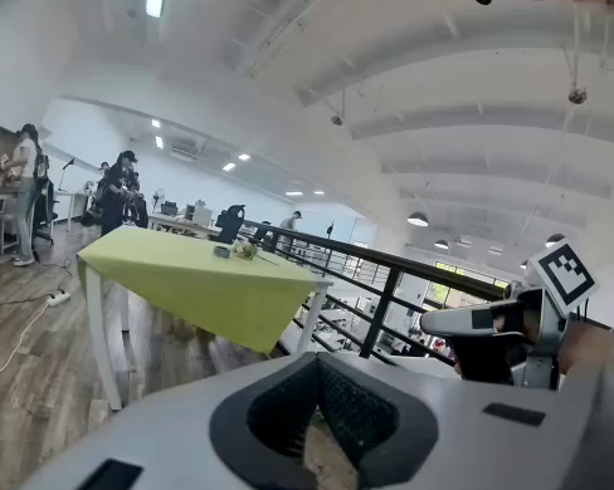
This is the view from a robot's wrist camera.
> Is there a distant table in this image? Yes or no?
Yes
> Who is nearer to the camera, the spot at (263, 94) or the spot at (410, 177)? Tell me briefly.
The spot at (263, 94), I think.
